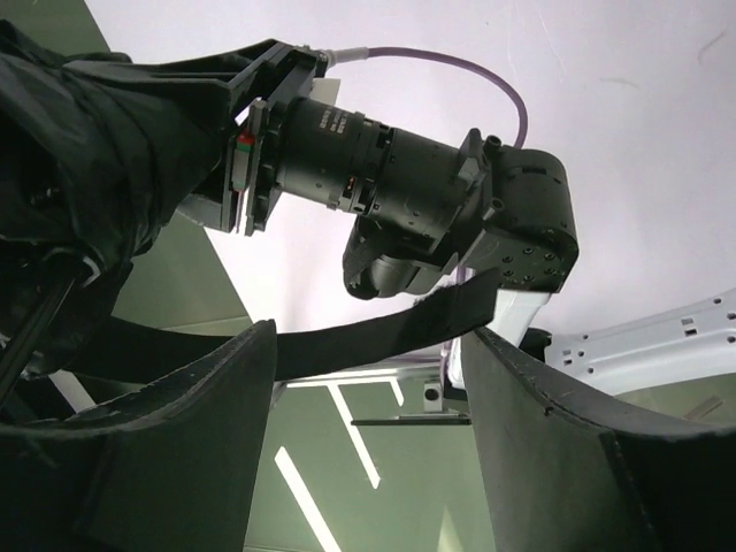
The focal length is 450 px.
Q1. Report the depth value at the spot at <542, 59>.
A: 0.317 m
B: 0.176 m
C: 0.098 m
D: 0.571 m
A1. D

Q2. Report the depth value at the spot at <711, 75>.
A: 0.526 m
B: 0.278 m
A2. A

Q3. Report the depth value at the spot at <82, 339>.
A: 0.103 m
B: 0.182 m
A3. B

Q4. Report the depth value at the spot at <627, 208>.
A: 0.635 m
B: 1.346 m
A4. A

